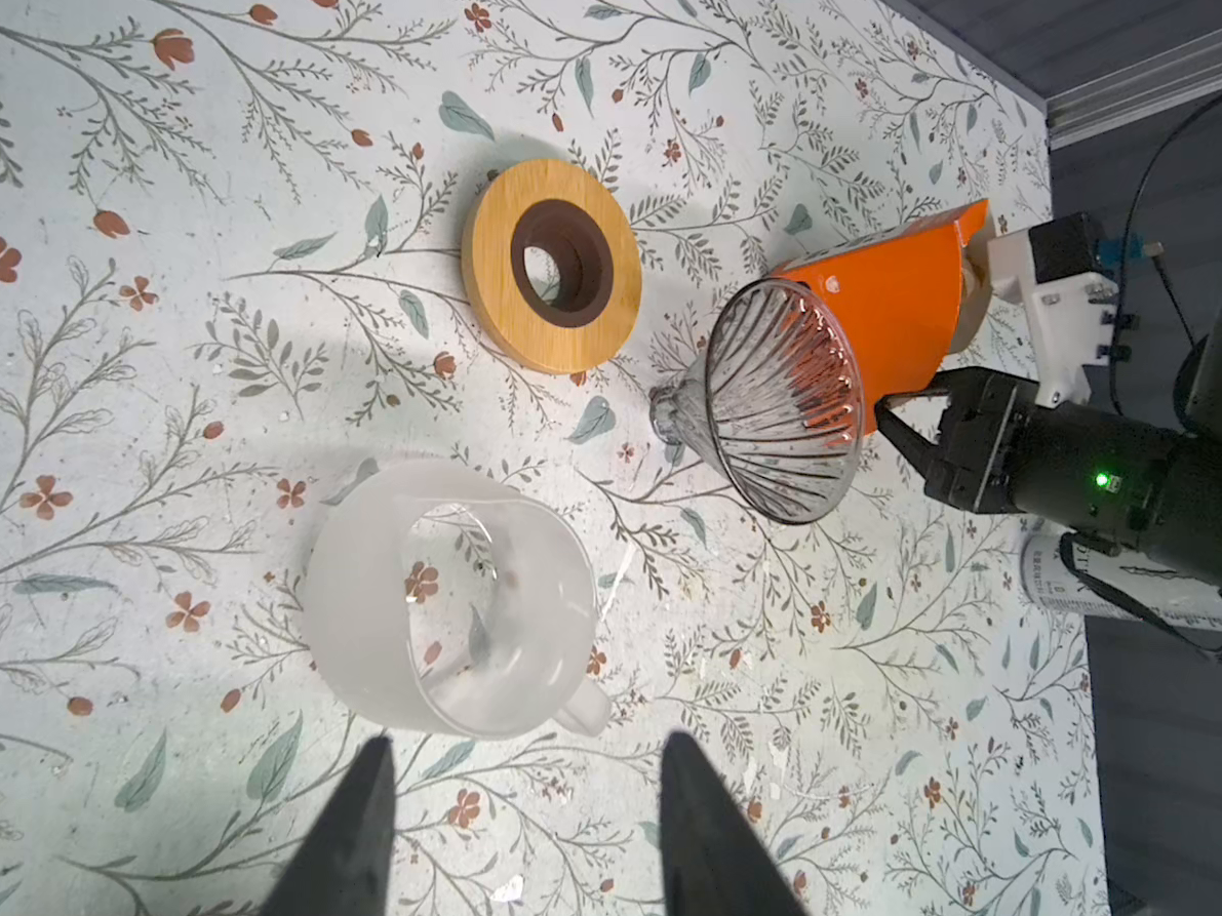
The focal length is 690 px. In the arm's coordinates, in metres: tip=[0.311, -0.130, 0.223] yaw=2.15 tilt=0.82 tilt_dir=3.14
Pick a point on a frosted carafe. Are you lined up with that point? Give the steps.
Frosted carafe: pixel (444, 598)
Going straight down, the gripper lands at: (244, 613)
Offset right in the picture ≈ 0.087 m
Offset up in the picture ≈ 0.001 m
Picture right, in the arm's axes = (cos(yaw), sin(yaw)) = (cos(2.15), sin(2.15)) = (-0.547, 0.837)
Picture up, in the arm's axes = (-sin(yaw), cos(yaw)) = (-0.837, -0.547)
Move = offset right × picture right + offset up × picture up = 0.087 × (-0.547, 0.837) + 0.001 × (-0.837, -0.547) = (-0.048, 0.072) m
Target = tip + move = (0.311, -0.130) + (-0.048, 0.072) = (0.263, -0.058) m
Distance to move = √((-0.048)² + 0.072²) = 0.087 m
Lined up (within 0.02 m)? 0.087 ≥ 0.02, so no
